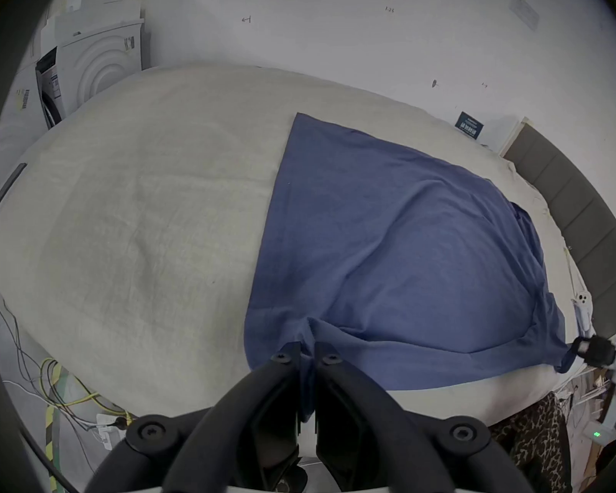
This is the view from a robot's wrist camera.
Which lies at the greater depth: the spot at (145, 143) or the spot at (179, 269)?
Answer:
The spot at (145, 143).
The spot at (452, 382) from the spot at (341, 199), distance, in inches?
Answer:
~10.1 inches.
Which lies at a shorter distance from the camera: the spot at (341, 199) or the spot at (184, 284)?
Answer:
The spot at (184, 284).
Looking at this photo, what's the depth of the spot at (307, 122), in inches?
Answer:
~15.1 inches.
